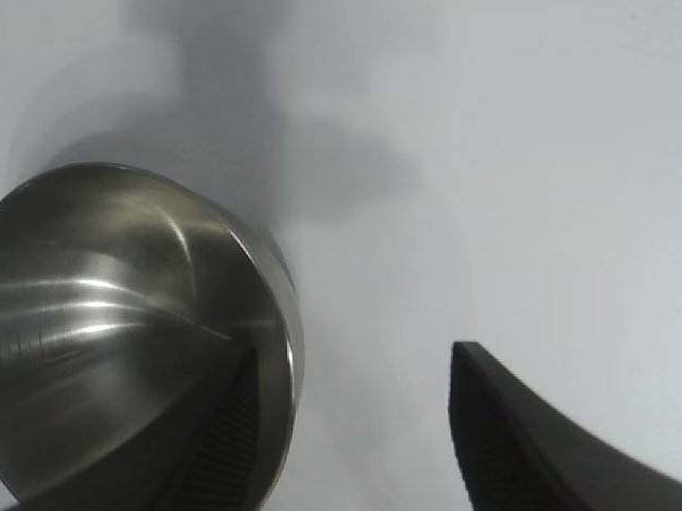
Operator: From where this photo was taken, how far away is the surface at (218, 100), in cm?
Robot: 34.2 cm.
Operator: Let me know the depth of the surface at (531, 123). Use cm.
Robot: 30.4 cm.
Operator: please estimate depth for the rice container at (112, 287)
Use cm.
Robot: 34.1 cm.
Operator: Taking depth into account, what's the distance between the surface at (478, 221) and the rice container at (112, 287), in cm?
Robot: 22.2 cm.
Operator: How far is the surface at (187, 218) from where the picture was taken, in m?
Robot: 0.332 m.
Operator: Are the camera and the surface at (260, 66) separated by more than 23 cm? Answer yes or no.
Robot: Yes.
